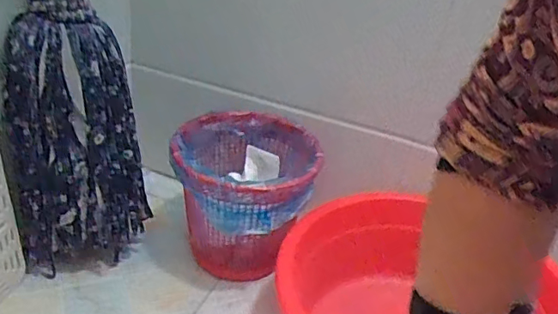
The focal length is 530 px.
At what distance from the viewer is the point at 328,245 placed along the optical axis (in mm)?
889

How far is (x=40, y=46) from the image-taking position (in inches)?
28.84

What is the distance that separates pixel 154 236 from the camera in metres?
1.048

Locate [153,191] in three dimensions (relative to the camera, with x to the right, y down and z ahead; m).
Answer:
(-0.271, 0.075, 1.137)

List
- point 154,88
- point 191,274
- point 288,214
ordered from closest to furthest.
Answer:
point 288,214 → point 191,274 → point 154,88

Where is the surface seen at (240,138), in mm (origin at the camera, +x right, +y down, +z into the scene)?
(-73, -35, 1012)

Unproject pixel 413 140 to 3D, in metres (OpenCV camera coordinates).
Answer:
(0.249, -0.031, 0.977)

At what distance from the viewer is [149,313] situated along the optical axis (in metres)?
0.866

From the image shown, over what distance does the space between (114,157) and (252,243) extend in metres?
0.278

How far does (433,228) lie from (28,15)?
0.629 m

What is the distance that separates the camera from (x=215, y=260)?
947mm

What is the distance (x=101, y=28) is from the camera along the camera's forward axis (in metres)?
0.777

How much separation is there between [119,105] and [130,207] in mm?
195

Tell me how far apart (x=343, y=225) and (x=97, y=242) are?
0.419 metres

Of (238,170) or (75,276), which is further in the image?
(238,170)

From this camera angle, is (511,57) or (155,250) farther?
(155,250)

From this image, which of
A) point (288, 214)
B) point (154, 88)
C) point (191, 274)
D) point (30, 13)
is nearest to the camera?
point (30, 13)

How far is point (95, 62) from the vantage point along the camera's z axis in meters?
0.754

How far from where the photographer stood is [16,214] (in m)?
0.834

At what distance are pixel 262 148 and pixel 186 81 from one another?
0.216 meters

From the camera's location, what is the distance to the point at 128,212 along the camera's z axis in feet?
2.965

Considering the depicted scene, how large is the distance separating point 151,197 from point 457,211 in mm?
875
